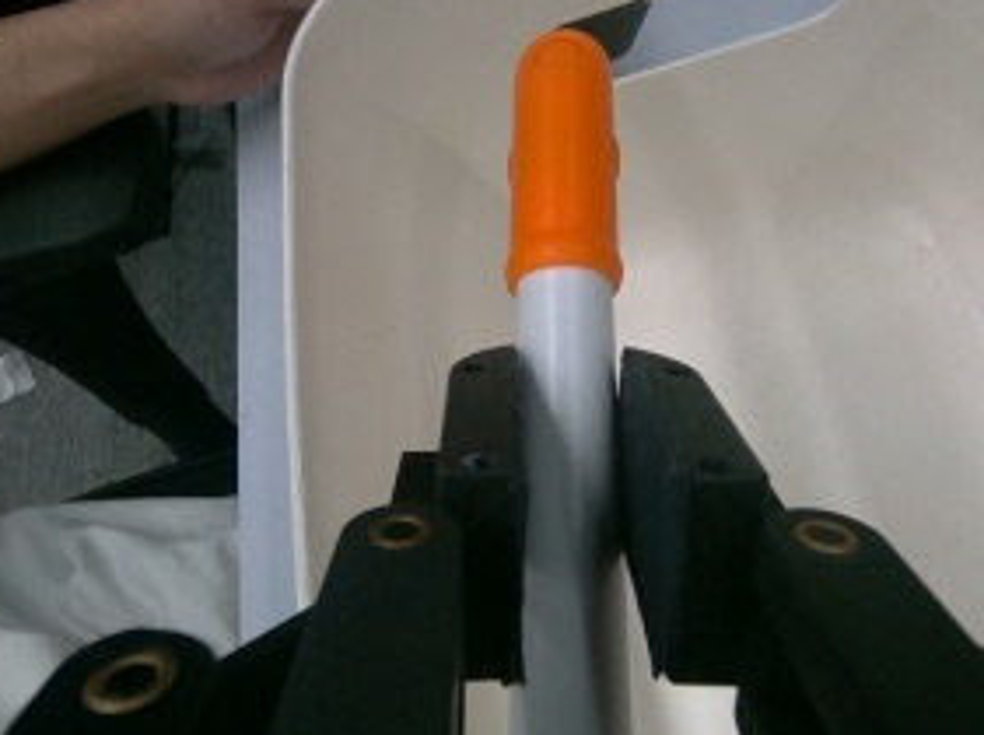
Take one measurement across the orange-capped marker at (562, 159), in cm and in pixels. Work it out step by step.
Physical size ≈ 1.8 cm
Opposite edges: (512, 161), (617, 158)
Size in the image = sqrt((617 - 512)^2 + (161 - 158)^2) = 105 px
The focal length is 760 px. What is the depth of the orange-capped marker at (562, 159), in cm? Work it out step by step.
Distance from the camera = focal length * physical size / size in the image = 760 * 1.8 / 105 = 13.0 cm
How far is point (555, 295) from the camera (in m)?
0.106
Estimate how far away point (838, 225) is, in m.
0.253
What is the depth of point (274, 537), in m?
0.279
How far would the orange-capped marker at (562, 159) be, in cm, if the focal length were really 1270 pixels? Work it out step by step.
Distance from the camera = focal length * physical size / size in the image = 1270 * 1.8 / 105 = 21.8 cm
